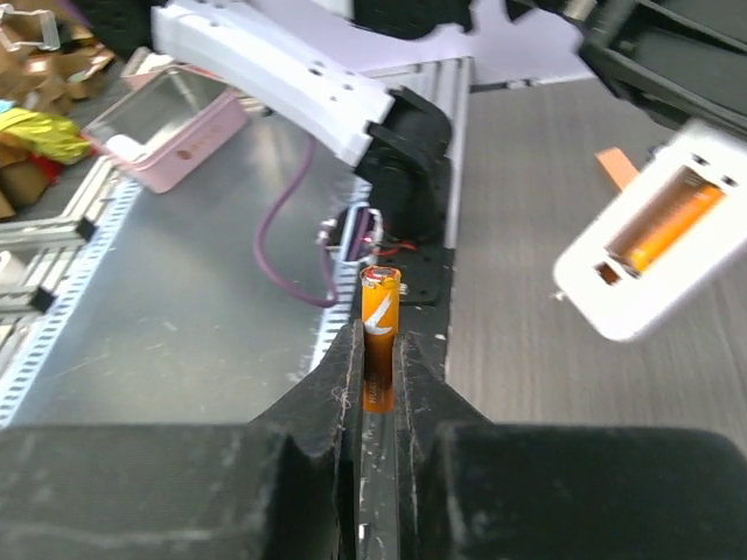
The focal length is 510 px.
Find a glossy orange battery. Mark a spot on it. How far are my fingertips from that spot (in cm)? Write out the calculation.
Where the fingertips would meet: pixel (379, 338), depth ~ 14.9 cm
Glossy orange battery: pixel (378, 277), depth ~ 13.9 cm
Ahead = object depth - fingertip depth = 13.9 - 14.9 = -1.0 cm
Right of the fingertips ~ 0.0 cm
Down from the fingertips ~ -1.8 cm
Straight-line distance = sqrt(ahead**2 + right**2 + down**2) = sqrt((-1.0)**2 + 0.0**2 + (-1.8)**2) = 2.1 cm
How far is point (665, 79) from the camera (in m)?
0.19
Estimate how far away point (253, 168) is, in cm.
68.7
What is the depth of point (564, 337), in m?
0.43
